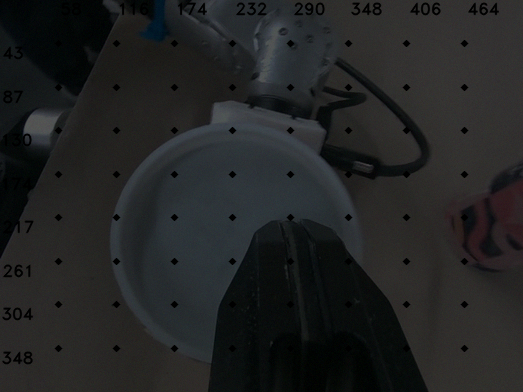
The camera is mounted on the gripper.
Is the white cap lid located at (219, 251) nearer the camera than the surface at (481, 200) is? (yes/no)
Yes.
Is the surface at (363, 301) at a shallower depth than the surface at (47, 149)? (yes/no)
Yes.
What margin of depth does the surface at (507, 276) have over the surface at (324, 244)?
The surface at (507, 276) is farther by 0.176 m.
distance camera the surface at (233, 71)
0.235 m from the camera.
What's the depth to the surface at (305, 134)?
Depth: 0.140 m.
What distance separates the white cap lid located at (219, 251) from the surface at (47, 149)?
My estimate is 0.366 m.
